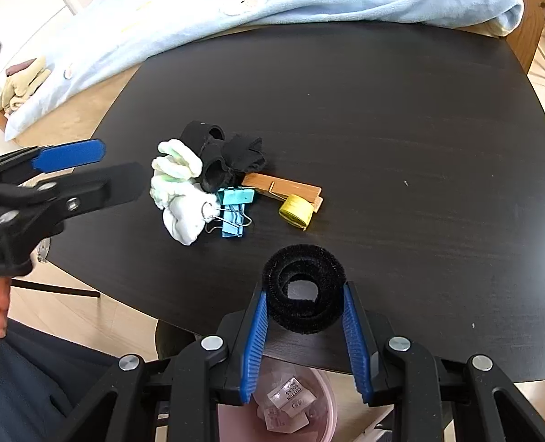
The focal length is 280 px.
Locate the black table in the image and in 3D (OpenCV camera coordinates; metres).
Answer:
[395, 133], at (0.096, -0.070, 0.200)

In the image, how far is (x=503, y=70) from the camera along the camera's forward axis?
194 mm

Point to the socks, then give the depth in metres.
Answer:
[177,192], 0.184 metres

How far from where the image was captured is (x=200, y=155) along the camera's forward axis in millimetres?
209

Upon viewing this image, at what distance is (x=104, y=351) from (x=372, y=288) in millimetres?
825

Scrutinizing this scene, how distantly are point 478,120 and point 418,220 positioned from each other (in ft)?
0.390

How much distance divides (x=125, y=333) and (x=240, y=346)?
2.470 feet

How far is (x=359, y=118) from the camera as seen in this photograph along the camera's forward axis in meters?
0.216

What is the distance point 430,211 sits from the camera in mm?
166

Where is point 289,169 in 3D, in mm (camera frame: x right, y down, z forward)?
(13, -40, 214)

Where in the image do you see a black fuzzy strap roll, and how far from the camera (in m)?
(306, 262), 0.117 m

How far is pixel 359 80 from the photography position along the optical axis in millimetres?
237

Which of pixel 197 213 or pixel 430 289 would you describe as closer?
pixel 430 289

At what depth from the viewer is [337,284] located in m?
0.113

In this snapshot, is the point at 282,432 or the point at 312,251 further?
the point at 282,432

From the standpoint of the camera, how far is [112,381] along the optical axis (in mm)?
60

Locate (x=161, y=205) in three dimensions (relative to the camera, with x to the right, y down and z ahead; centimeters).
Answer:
(-8.6, -1.2, 20.4)

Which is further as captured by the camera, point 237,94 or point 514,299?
point 237,94

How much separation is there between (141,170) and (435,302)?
17.5 cm

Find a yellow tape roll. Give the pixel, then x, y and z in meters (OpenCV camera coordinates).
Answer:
[297, 208], at (0.015, -0.007, 0.166)

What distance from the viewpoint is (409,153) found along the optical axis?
0.189 meters
